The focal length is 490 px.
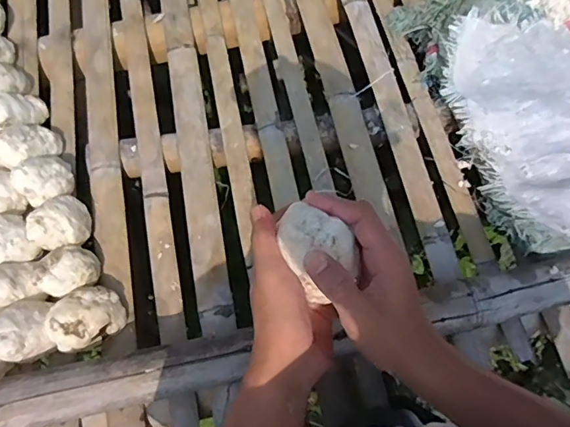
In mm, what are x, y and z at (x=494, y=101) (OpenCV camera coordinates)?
(314, -168, 758)

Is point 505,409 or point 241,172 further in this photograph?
point 241,172

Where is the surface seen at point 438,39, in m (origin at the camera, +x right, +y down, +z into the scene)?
(0.234, -0.267, 0.766)

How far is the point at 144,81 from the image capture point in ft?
2.464

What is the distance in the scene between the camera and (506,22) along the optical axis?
83.3 cm

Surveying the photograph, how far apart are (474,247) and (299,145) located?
28.4 cm

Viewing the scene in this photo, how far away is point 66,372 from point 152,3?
61.2cm

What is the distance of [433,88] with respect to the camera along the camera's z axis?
2.554 feet

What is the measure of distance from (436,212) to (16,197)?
1.859 ft

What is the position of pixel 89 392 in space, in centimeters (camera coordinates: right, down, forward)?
(-20.4, 18.6, 49.6)

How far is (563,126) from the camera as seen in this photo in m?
0.744

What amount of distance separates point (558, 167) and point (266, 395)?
59.0 centimetres

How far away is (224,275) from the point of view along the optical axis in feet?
2.084

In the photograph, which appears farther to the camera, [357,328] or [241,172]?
[241,172]

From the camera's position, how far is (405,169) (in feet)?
2.394

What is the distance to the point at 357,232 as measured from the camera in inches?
15.00

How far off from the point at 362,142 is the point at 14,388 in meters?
0.547

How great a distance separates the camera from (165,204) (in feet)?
2.208

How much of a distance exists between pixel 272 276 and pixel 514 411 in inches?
7.90

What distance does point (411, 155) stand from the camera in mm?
736

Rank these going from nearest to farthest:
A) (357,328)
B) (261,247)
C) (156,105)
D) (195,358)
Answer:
(357,328) < (261,247) < (195,358) < (156,105)

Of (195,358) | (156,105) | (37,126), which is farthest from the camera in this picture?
(156,105)

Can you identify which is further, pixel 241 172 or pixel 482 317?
pixel 241 172
